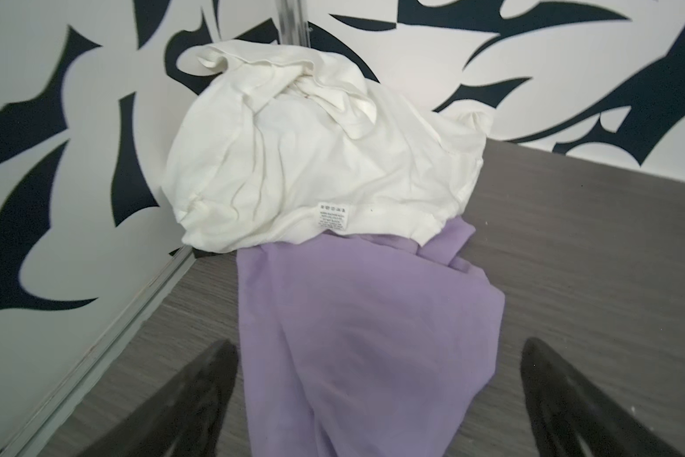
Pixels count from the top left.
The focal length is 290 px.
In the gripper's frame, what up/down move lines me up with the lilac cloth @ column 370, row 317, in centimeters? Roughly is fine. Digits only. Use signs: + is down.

10

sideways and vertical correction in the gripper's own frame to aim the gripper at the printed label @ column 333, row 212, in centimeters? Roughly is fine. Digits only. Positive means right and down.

-4, 6

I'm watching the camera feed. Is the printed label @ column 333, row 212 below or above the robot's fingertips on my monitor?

above

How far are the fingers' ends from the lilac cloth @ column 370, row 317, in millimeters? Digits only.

139

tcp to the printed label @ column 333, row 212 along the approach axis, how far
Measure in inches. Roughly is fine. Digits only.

7

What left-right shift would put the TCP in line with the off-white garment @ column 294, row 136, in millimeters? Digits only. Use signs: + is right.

-80

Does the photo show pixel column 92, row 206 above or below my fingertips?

above

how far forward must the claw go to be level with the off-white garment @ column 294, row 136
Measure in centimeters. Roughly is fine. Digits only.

24

